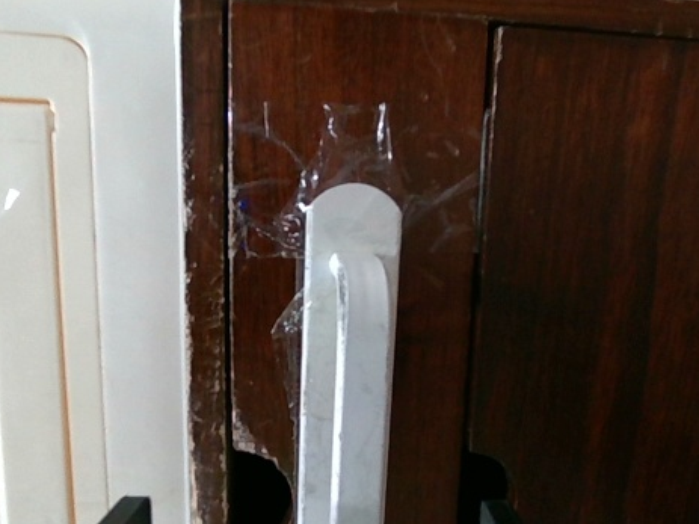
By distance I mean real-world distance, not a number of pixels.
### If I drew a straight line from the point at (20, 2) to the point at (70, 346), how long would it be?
107 mm

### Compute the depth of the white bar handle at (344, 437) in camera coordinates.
163 mm

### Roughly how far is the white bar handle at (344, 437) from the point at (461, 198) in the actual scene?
86 mm

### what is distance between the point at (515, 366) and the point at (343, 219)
81 mm

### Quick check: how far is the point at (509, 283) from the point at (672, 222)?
63 mm

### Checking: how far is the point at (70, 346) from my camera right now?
193 mm

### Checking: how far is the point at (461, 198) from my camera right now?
194 mm

